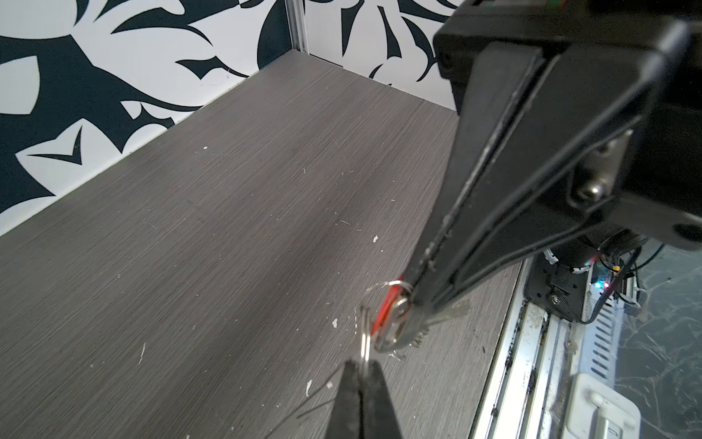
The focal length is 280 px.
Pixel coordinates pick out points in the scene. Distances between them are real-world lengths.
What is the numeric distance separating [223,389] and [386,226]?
0.300m

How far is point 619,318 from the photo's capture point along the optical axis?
1.186ft

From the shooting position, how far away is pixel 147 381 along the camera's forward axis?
0.339 metres

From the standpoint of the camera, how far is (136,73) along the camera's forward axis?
1.789 feet

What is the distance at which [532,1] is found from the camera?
8.8 centimetres

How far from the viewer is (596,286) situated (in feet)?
1.263

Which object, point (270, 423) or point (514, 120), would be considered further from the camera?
point (270, 423)

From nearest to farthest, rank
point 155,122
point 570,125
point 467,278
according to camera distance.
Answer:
point 570,125 → point 467,278 → point 155,122

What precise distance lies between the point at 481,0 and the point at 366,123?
0.517 m

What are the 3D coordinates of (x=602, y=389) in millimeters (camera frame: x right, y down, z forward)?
(285, 180, 304)

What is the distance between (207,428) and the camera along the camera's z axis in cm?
31.2

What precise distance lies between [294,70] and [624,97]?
2.567 ft

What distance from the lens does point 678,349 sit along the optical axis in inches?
13.27

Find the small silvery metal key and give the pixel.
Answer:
[365, 341]

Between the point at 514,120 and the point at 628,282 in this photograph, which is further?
the point at 628,282

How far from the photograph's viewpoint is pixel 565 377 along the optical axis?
0.325 m

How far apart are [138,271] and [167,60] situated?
0.411 meters

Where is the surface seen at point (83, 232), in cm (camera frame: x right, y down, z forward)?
(-42.9, 2.0, 46.2)
